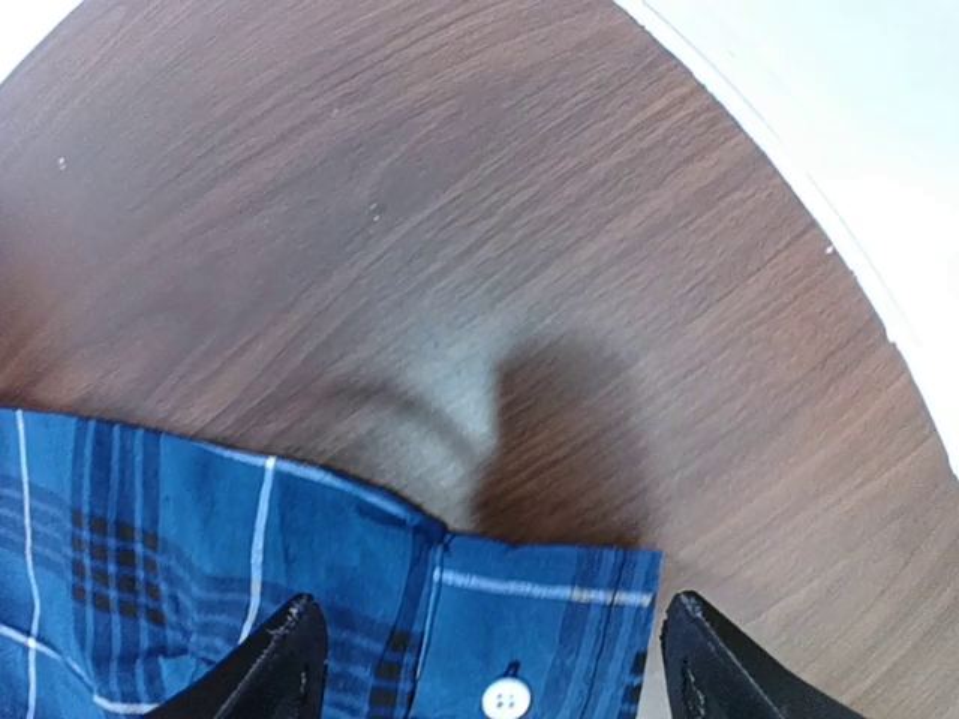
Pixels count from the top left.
The gripper lines up with the cuff by moving to the right.
Seen from the camera, the offset of the cuff seen at x=540, y=623 from the small white button seen at x=507, y=698 is 0.8 cm right, 2.2 cm up and 0.3 cm forward.
